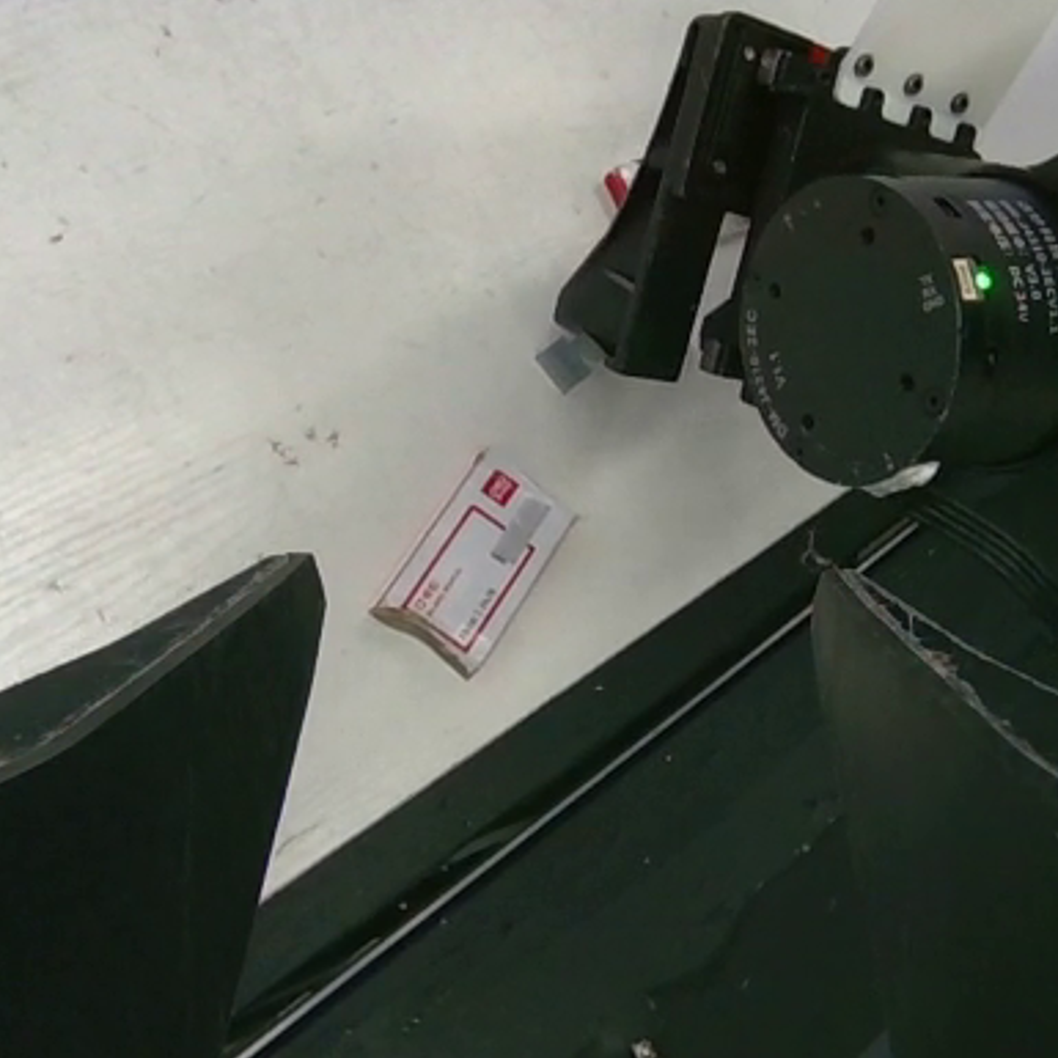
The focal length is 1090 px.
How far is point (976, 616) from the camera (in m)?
0.44
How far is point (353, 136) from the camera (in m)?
0.39
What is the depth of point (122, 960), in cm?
9.1
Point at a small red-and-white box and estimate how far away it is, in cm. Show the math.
Position in the image: (479, 556)
Edges: (424, 640), (529, 482)
Span in the image = √((529 - 424)² + (640 - 482)²) = 190 px
True span ≈ 6.4 cm
Distance from the camera = focal length × true span / span in the image = 1090 × 6.4 / 190 = 36.7 cm
